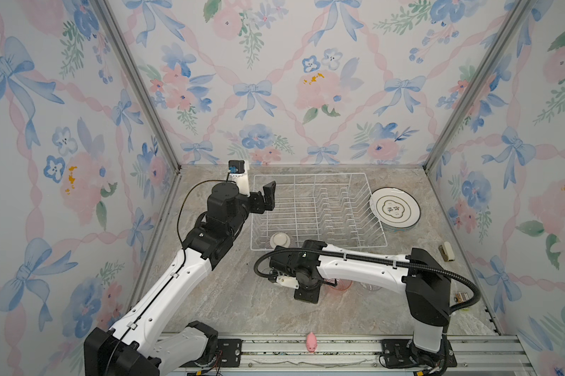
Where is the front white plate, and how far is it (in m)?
(394, 207), 1.048 m
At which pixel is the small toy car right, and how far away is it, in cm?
(461, 298), 82.7 cm
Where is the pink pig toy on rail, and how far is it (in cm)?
(311, 341), 76.7 cm
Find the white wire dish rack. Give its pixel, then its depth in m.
(334, 210), 1.081 m
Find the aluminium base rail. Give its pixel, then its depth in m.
(483, 354), 0.773 m
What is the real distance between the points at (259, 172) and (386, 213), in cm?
57.1
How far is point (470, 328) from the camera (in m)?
0.800
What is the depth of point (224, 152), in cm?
120.3
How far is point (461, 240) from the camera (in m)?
1.050
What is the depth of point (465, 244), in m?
1.022
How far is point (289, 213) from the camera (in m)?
1.066
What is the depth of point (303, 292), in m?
0.717
